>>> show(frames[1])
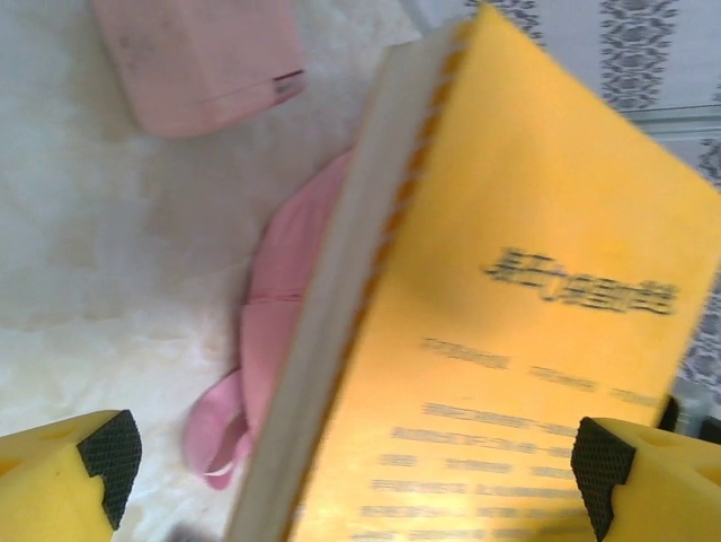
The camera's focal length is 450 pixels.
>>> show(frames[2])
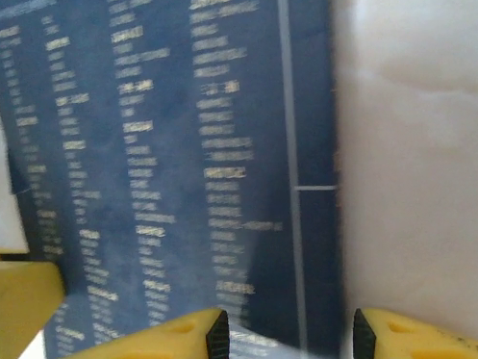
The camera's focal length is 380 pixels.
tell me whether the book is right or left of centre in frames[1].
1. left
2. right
2.
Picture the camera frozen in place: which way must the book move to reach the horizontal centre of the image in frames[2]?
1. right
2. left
1.
